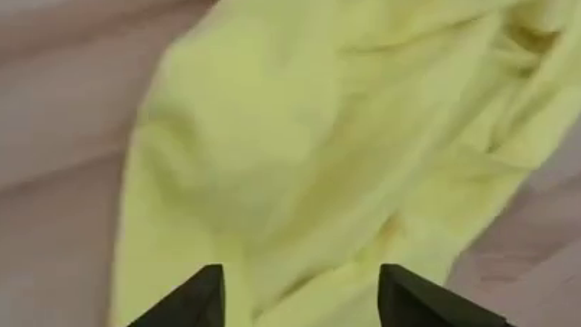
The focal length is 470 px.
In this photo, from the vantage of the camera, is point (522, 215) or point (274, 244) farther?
point (522, 215)

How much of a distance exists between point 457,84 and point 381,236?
119mm

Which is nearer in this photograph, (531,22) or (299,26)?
(299,26)

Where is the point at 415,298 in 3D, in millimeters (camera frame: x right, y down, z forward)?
(23, 25, 84)

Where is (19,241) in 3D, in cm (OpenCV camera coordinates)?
(-14.2, 4.1, 23.4)

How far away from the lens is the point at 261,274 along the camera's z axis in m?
0.27

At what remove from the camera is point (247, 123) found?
0.26 m

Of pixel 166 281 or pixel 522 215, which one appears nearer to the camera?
pixel 166 281

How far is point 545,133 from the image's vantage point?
371 mm

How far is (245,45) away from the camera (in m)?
0.27

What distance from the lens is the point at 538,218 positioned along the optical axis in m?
0.39

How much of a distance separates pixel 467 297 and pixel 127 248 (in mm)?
249

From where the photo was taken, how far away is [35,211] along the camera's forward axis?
0.24m

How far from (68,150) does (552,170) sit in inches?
14.76

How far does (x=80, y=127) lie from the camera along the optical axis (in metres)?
0.26

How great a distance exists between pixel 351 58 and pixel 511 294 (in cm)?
22.2

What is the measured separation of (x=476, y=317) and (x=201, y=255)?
0.20 m

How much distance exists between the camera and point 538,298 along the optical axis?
0.38 meters

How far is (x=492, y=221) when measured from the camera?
368mm

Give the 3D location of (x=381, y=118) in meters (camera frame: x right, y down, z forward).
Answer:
(0.059, -0.029, 0.314)

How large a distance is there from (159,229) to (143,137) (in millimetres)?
51
